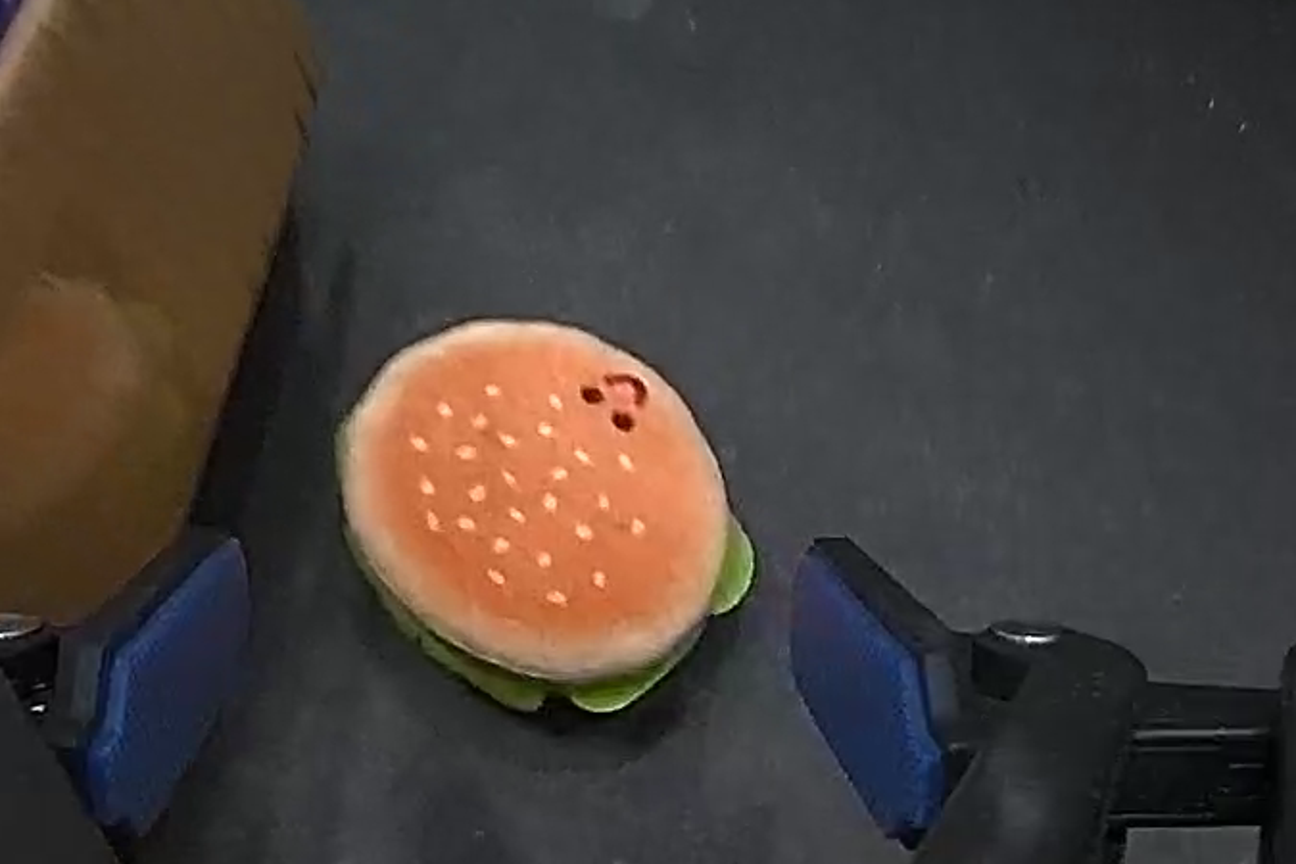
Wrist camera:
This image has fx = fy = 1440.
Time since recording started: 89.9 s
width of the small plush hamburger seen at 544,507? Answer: 0.059m
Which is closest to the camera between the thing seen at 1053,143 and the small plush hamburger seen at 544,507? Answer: the small plush hamburger
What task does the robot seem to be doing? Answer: It seems to be getting ready to pick up a toy hamburger from a dark surface.
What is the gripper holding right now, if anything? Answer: Nothing, its jaws are open
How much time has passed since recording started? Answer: 89.9 seconds
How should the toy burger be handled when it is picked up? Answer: Close the jaws gently around its sides, since it looks soft and could be squashed.
